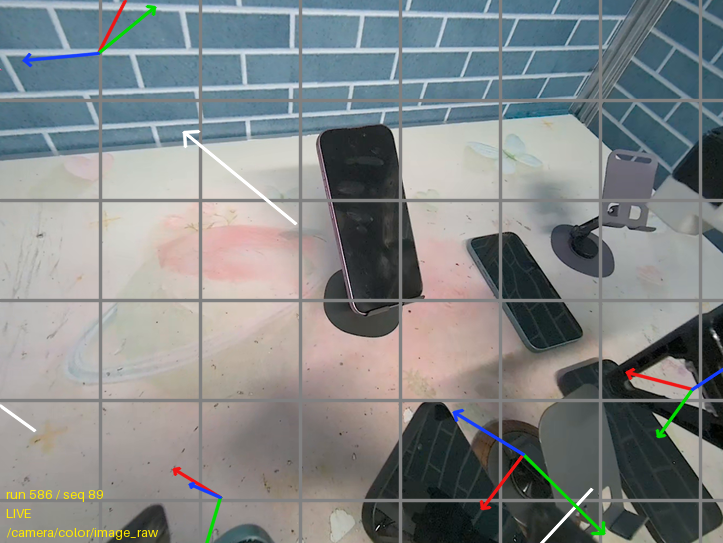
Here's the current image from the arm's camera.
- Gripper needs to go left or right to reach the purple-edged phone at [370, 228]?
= right
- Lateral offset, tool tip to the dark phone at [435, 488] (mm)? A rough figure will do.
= right: 47
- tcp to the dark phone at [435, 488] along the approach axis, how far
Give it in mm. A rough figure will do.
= 63
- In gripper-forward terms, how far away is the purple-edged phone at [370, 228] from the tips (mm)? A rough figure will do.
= 247
